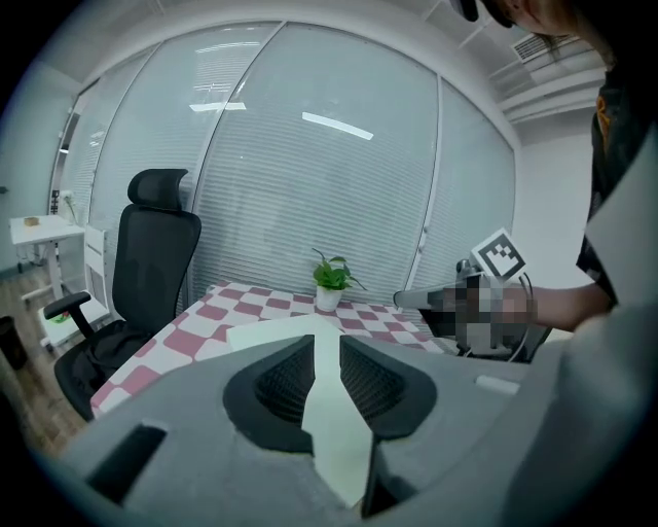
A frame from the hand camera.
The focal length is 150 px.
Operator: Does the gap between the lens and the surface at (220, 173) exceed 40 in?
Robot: no
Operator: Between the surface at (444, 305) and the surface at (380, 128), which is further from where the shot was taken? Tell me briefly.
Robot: That's the surface at (380, 128).
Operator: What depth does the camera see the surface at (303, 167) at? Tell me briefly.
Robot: It's roughly 23.4 in from the lens.
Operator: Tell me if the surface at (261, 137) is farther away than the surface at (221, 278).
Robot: no
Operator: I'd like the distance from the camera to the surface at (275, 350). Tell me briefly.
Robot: Somewhere near 3.2 in.
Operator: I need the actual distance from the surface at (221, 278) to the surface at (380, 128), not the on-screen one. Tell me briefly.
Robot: Roughly 41.2 in in a straight line.
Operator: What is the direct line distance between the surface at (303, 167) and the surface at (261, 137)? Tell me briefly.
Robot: My estimate is 9.3 in.
